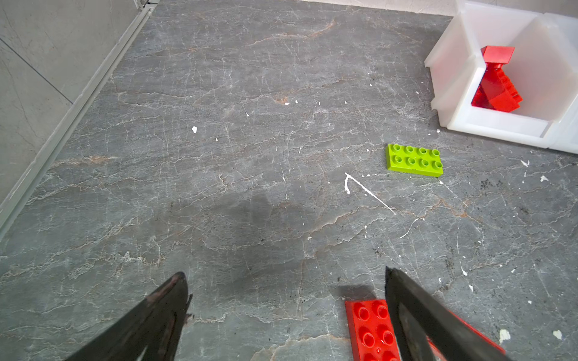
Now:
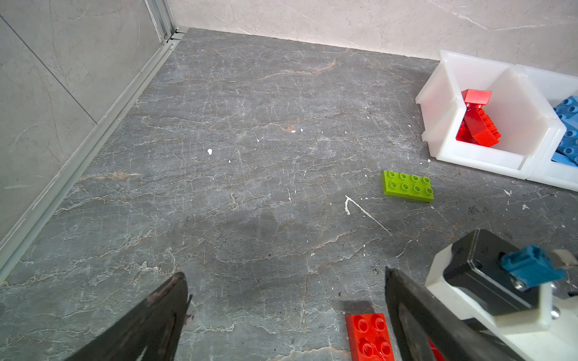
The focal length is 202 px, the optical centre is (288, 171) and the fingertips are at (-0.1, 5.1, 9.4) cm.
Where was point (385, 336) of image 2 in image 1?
[388, 324]
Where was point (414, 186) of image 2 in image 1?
[421, 160]
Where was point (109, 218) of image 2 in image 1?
[86, 206]
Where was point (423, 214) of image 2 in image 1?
[431, 191]
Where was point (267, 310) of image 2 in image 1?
[261, 298]
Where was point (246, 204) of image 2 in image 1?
[236, 186]
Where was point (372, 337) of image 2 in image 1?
[374, 325]
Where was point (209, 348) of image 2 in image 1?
[199, 340]
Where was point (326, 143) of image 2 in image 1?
[323, 116]
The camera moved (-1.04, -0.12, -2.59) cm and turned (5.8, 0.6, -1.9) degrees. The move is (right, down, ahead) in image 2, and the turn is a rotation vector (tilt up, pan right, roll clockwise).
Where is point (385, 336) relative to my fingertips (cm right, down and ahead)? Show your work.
In image 1: (388, 324)
Lens distortion: small, but non-square pixels can throw off triangulation
Depth by eye ≈ 18.0 cm
Right of the camera ≈ 8.7 cm
Down from the camera ≈ 13.7 cm
Offset = (right, down, depth) - fingertips = (8.7, 13.7, 18.0) - (-0.1, 5.1, 9.4) = (8.8, 8.6, 8.6) cm
Between the fingers? no
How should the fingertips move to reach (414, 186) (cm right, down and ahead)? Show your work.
In image 1: (421, 160)
Lens distortion: small
With the camera's turn undone = (421, 160) rotated by (-5.8, -0.6, 1.9) degrees = (418, 185)
Disparity in x = 418 - 414 = 4 px, too small to triangulate
Depth by eye ≈ 27.0 cm
Right of the camera = (x - centre x) × depth / focal length = (414 - 288) × 27.0 / 202 = 16.8 cm
Down from the camera = (y - centre y) × depth / focal length = (186 - 171) × 27.0 / 202 = 2.0 cm
Offset = (right, down, depth) - fingertips = (16.8, 2.0, 27.0) - (-0.1, 5.1, 9.4) = (16.9, -3.1, 17.6) cm
Between the fingers? no
